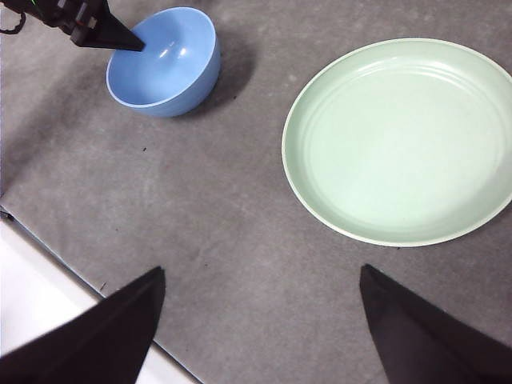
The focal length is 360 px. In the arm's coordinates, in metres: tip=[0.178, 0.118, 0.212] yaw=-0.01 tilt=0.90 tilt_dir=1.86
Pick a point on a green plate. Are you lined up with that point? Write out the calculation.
Green plate: pixel (403, 141)
Spot straight below the gripper: (347, 334)
Error right in the image ≈ 0.068 m
Error up in the image ≈ 0.161 m
Image right, in the arm's axes = (cos(yaw), sin(yaw)) = (cos(-0.01), sin(-0.01)) = (1.000, -0.010)
Image up, in the arm's axes = (-sin(yaw), cos(yaw)) = (0.010, 1.000)
Move = error right × image right + error up × image up = 0.068 × (1.000, -0.010) + 0.161 × (0.010, 1.000) = (0.070, 0.160) m
New position = tip + move = (0.178, 0.118) + (0.070, 0.160) = (0.248, 0.278) m
Length of the move = √(0.070² + 0.160²) = 0.175 m
Lined up (within 0.02 m)? 0.175 ≥ 0.02, so no
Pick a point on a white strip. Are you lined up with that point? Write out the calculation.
White strip: pixel (31, 304)
Spot straight below the gripper: (347, 334)
Error right in the image ≈ -0.329 m
Error up in the image ≈ 0.038 m
Image right, in the arm's axes = (cos(yaw), sin(yaw)) = (cos(-0.01), sin(-0.01)) = (1.000, -0.010)
Image up, in the arm's axes = (-sin(yaw), cos(yaw)) = (0.010, 1.000)
Move = error right × image right + error up × image up = -0.329 × (1.000, -0.010) + 0.038 × (0.010, 1.000) = (-0.329, 0.041) m
New position = tip + move = (0.178, 0.118) + (-0.329, 0.041) = (-0.151, 0.159) m
Length of the move = √((-0.329)² + 0.041²) = 0.332 m
Lined up (within 0.02 m)? 0.332 ≥ 0.02, so no
